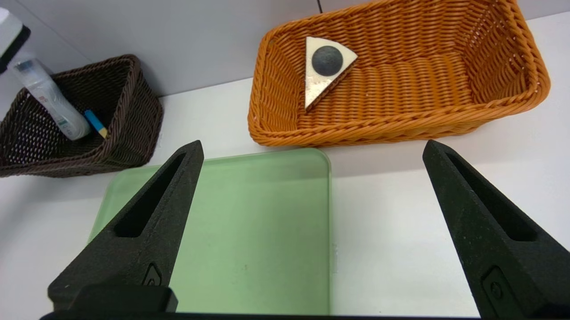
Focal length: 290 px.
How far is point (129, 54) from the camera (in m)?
0.472
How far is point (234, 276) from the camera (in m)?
0.354
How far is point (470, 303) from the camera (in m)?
0.269
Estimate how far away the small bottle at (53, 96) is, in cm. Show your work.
Actual size ≈ 3.7 cm
Edges: (43, 105), (60, 91)
Size in pixels = sqrt((60 - 43)^2 + (105 - 91)^2) = 22 px
Distance = focal length * actual size / size in pixels = 290 * 3.7 / 22 = 48.8 cm
